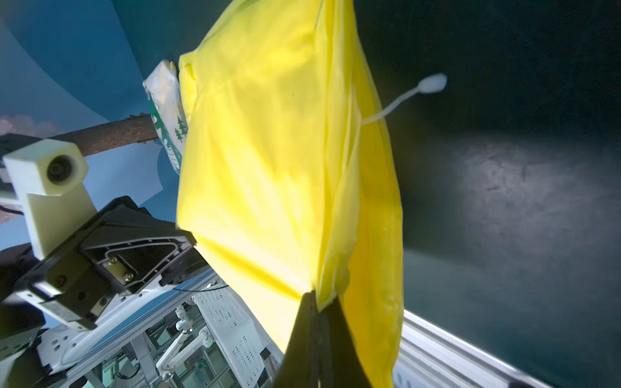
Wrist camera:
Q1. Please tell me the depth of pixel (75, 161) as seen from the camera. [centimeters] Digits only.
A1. 16.8

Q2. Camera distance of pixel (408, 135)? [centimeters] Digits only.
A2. 14.9

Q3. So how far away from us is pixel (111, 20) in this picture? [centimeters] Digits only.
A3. 56.6

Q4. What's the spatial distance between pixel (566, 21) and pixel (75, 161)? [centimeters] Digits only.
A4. 30.1

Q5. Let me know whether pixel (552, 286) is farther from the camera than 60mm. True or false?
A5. True

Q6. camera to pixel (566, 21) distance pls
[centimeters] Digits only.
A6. 8.9

